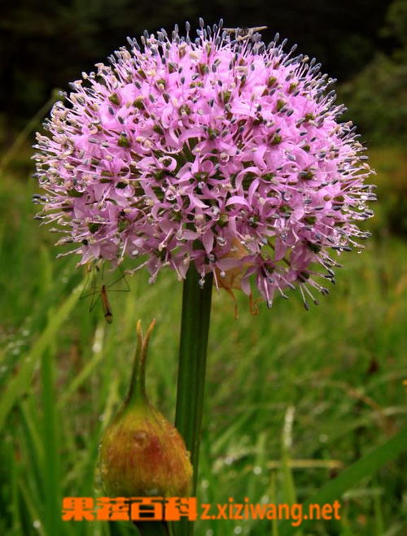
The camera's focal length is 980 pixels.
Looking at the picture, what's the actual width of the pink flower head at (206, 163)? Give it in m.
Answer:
Around 0.066 m, I'd say.
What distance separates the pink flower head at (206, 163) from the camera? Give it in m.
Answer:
Somewhere near 0.184 m.
